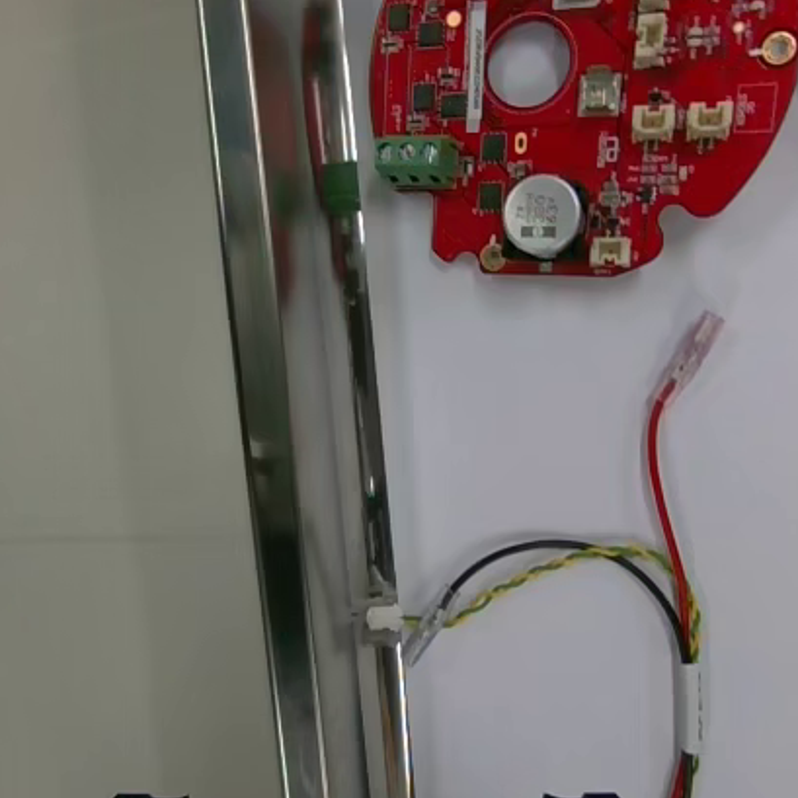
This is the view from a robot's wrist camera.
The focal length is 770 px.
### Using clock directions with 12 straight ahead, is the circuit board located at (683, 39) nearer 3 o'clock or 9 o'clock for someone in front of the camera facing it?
9 o'clock

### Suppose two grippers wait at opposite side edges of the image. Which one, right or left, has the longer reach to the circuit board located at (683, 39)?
left

